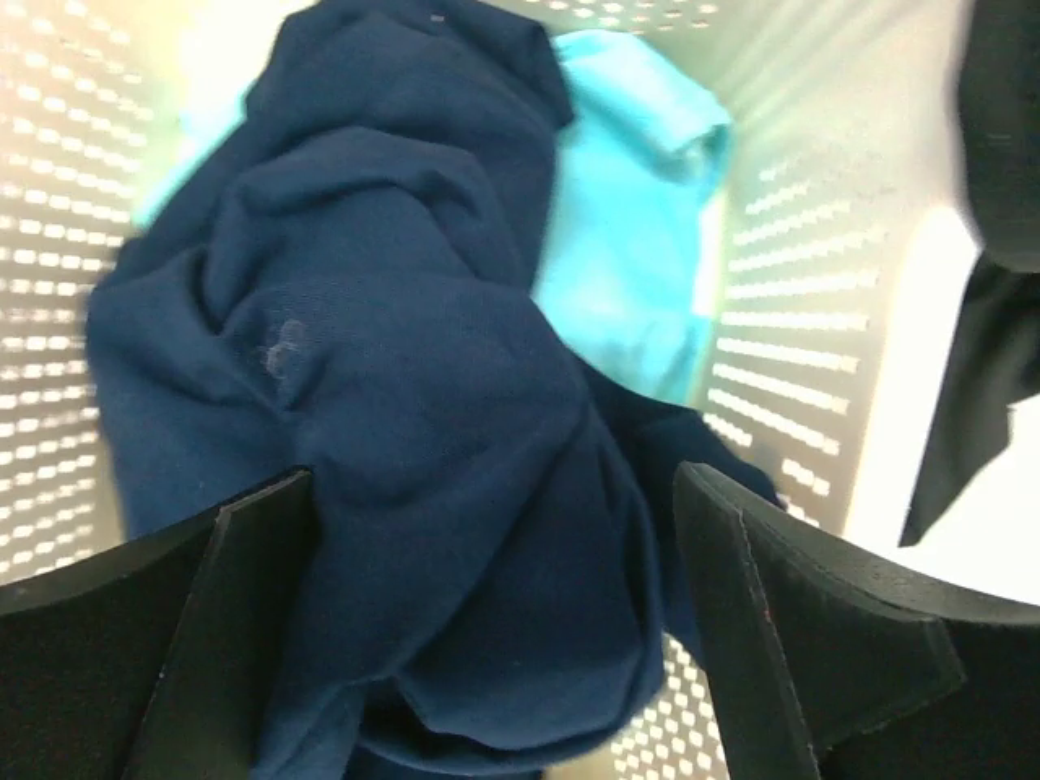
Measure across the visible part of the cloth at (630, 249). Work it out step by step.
Real span ≈ 12.5 cm
Endpoints: (620, 381), (646, 44)
Span in pixels = sqrt((646 - 620)^2 + (381 - 44)^2) = 338 px
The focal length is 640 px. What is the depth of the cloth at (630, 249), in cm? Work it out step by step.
Distance from the camera = focal length * real span / span in pixels = 640 * 12.5 / 338 = 23.7 cm
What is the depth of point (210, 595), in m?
0.096
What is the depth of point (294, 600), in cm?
13.0
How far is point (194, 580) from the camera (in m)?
0.091
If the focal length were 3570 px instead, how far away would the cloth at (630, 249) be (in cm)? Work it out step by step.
Distance from the camera = focal length * real span / span in pixels = 3570 * 12.5 / 338 = 132.0 cm
